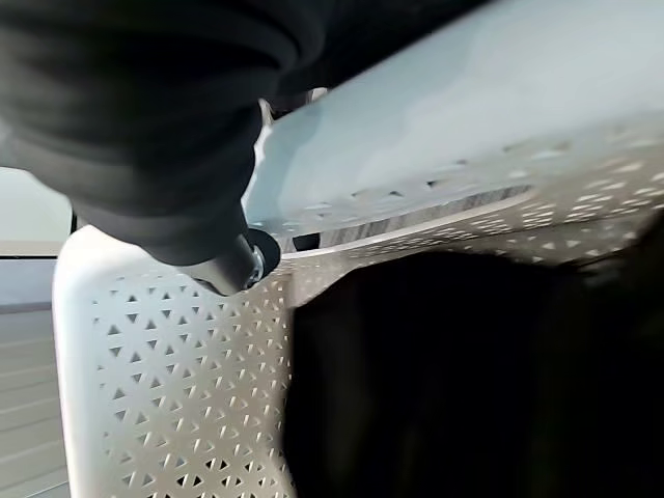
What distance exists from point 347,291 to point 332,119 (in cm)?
17.5

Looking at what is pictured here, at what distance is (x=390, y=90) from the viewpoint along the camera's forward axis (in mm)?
74

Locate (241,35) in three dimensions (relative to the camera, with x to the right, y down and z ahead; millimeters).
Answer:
(-10, -30, 44)

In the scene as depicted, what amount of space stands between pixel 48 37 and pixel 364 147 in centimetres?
6.4

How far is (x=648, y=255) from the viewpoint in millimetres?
158

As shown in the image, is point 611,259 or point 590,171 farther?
point 611,259

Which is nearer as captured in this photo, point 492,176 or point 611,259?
point 492,176

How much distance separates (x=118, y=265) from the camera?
0.477 ft

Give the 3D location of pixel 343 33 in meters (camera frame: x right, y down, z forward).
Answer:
(0.005, -0.042, 0.061)

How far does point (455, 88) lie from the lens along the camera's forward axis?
67mm

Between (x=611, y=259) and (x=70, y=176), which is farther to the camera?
(x=611, y=259)

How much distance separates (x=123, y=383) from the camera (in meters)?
0.165

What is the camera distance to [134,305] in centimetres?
16.2

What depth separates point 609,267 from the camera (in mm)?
167

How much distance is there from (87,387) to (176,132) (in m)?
0.155

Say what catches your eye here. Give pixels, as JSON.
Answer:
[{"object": "inner wall", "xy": [156, 394]}, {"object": "black garment", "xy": [467, 383]}]

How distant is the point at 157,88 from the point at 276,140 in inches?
2.23

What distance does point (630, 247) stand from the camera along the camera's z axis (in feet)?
0.529
